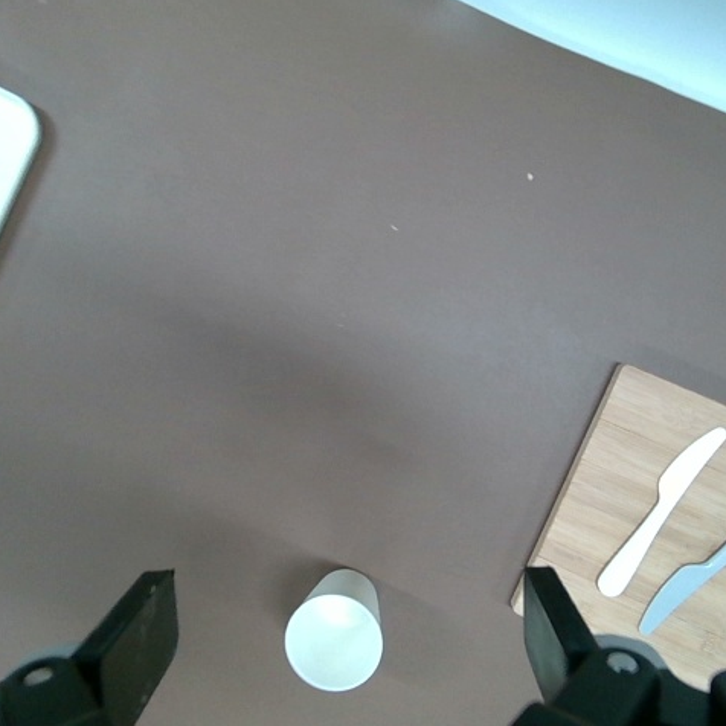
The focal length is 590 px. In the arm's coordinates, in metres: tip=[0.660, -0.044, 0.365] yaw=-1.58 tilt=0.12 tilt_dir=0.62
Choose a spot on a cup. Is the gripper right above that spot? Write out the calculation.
Cup: at (333, 635)
Going straight down, the gripper lands at: (402, 420)
Error right in the picture ~ -0.059 m
Error up in the picture ~ -0.175 m
Picture right, in the arm's axes = (cos(yaw), sin(yaw)) = (cos(-1.58), sin(-1.58)) = (-0.009, -1.000)
Picture up, in the arm's axes = (-sin(yaw), cos(yaw)) = (1.000, -0.009)
Move = error right * picture right + error up * picture up = -0.059 * (-0.009, -1.000) + (-0.175) * (1.000, -0.009) = (-0.174, 0.061) m
Goal = tip + move = (0.660, -0.044) + (-0.174, 0.061) = (0.486, 0.017) m
Length of the move = sqrt((-0.174)**2 + 0.061**2) = 0.184 m
Lined up (within 0.02 m)? 0.184 >= 0.02, so no
